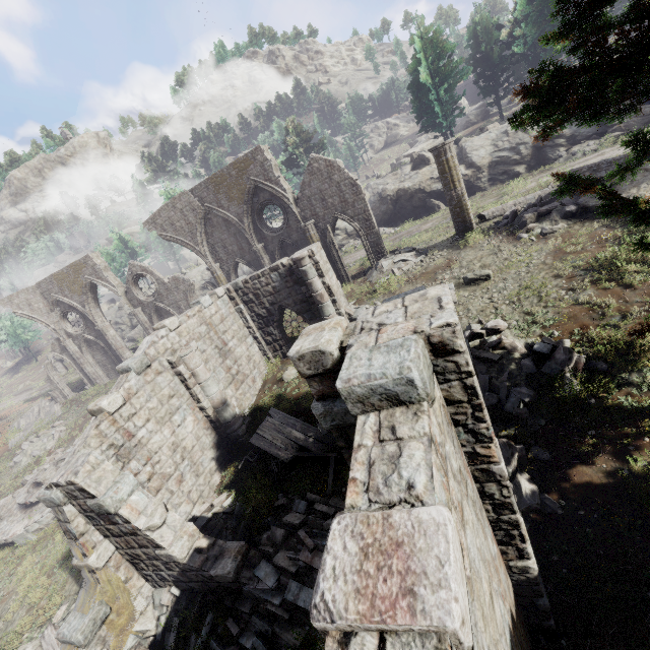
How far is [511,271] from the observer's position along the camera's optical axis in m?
13.3

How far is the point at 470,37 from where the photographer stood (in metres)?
37.6

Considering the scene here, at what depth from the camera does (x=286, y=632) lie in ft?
22.7

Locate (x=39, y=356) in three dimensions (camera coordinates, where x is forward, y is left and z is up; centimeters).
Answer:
(5594, 4921, -551)

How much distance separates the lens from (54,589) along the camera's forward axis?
1194 centimetres

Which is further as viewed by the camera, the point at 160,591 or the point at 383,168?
the point at 383,168

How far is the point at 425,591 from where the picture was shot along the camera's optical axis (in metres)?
1.58

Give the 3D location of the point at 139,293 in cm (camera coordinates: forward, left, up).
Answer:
(2520, 1437, 248)

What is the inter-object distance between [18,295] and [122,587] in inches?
1097

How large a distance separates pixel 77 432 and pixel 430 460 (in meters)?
27.9

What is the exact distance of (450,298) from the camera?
3945 millimetres

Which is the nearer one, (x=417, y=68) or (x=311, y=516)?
(x=311, y=516)

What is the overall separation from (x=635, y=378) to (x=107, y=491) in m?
12.9

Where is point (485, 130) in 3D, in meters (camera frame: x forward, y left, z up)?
(28.72, -14.22, 17.19)

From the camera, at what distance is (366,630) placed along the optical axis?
163cm

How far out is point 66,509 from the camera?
7.95 metres

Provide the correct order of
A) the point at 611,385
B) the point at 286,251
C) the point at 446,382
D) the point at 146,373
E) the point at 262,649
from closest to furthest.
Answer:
the point at 446,382, the point at 262,649, the point at 611,385, the point at 146,373, the point at 286,251

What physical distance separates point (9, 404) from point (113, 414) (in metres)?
42.0

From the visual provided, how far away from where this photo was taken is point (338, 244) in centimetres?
3391

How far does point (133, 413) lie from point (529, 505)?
35.2ft

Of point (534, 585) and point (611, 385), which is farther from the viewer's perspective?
point (611, 385)

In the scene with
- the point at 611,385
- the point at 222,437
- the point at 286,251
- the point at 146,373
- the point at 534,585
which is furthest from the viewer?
the point at 286,251

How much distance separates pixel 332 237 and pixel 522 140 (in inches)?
719
